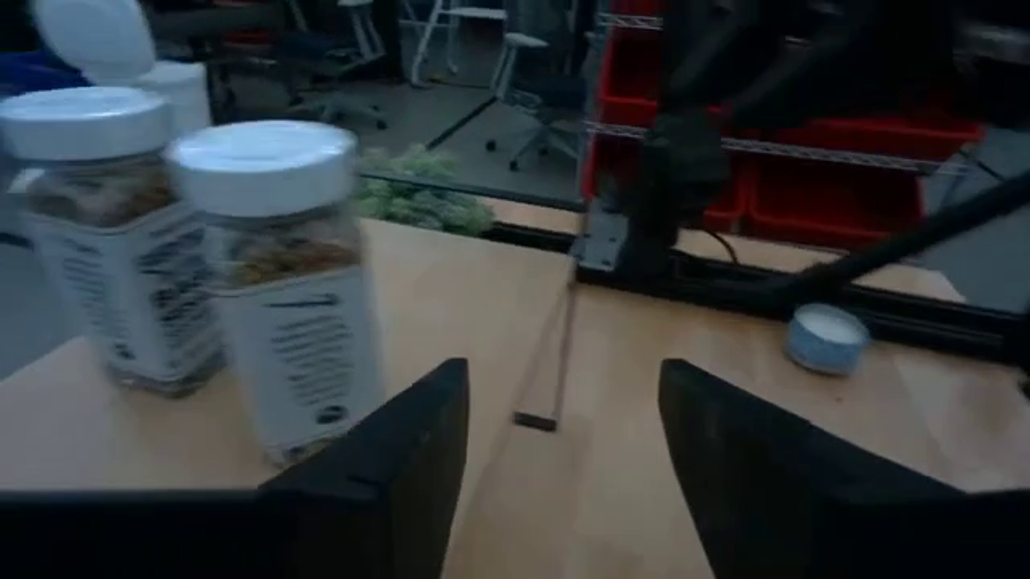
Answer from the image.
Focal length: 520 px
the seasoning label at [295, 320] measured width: 4.4 cm
